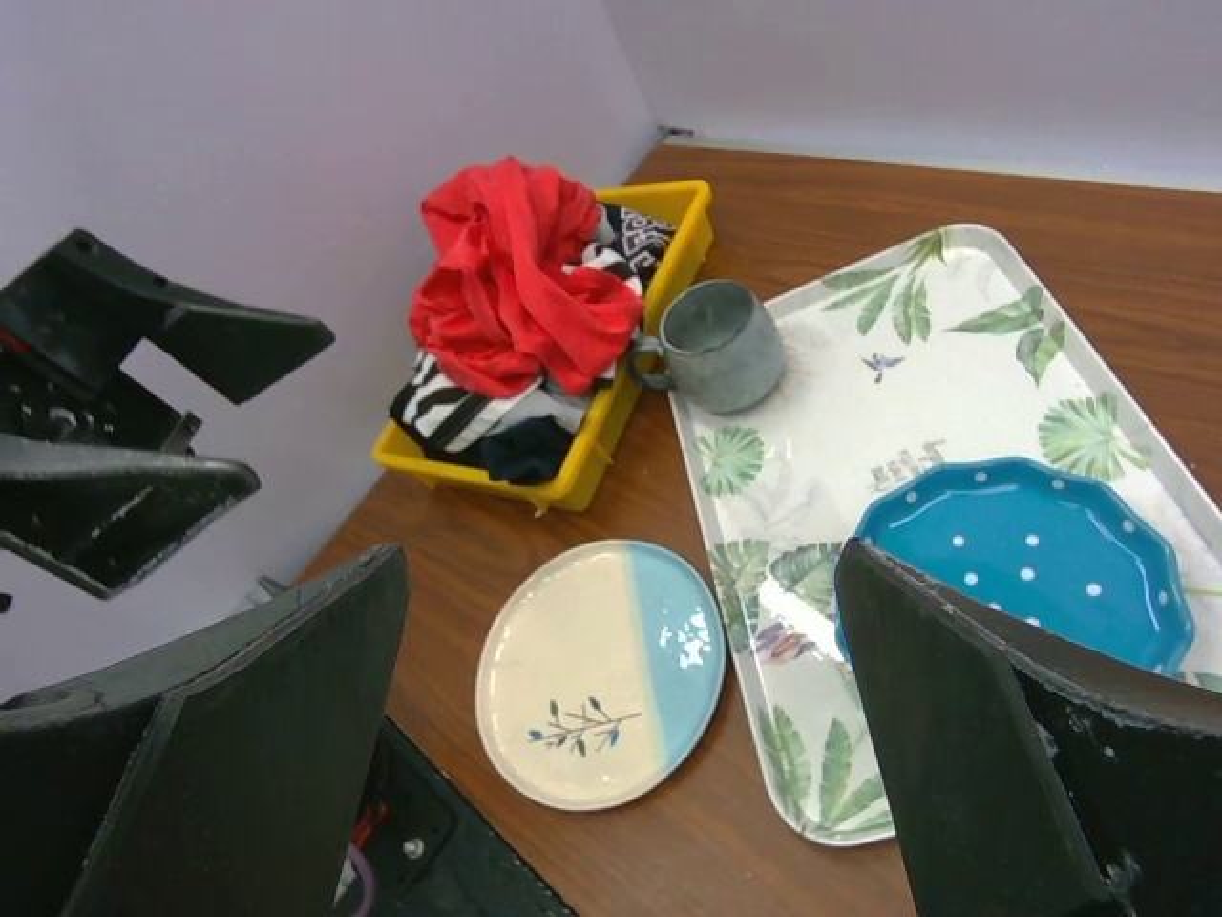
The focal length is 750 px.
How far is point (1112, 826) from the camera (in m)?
0.066
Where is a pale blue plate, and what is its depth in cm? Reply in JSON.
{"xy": [1033, 539], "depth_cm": 47.8}
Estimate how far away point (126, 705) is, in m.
0.070
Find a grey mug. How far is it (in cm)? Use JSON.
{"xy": [718, 339], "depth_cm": 64.3}
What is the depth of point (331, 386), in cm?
78.7
